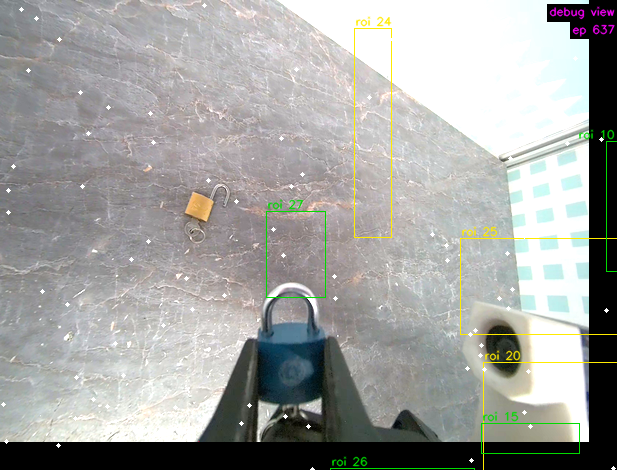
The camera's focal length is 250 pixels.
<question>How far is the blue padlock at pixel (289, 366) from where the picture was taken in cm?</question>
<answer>8.2 cm</answer>
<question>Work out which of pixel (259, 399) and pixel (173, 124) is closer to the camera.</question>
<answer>pixel (259, 399)</answer>
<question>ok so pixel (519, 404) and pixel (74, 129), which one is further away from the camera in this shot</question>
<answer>pixel (74, 129)</answer>
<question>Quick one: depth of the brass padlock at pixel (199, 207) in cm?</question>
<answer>26.7 cm</answer>
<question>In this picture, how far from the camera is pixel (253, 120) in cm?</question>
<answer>32.9 cm</answer>
